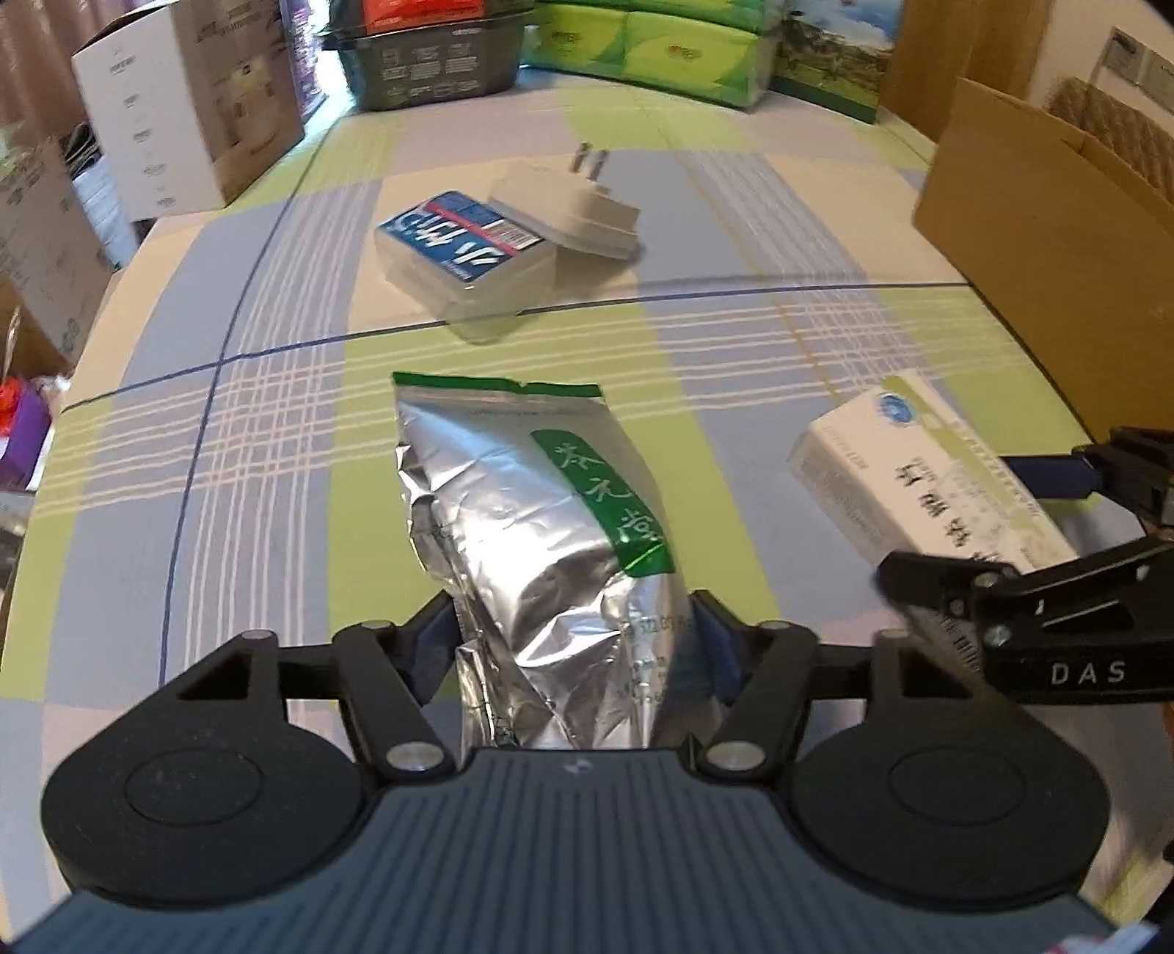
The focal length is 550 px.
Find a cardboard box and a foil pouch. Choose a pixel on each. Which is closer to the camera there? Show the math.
Cardboard box: pixel (189, 94), depth ≈ 24.0 cm
Foil pouch: pixel (536, 518), depth ≈ 13.5 cm
Comparison: 13.5 < 24.0
Answer: foil pouch
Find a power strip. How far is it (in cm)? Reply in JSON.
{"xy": [564, 207], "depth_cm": 22.6}
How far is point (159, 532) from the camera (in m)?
0.18
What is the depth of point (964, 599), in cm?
12.9
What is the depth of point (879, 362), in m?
0.24
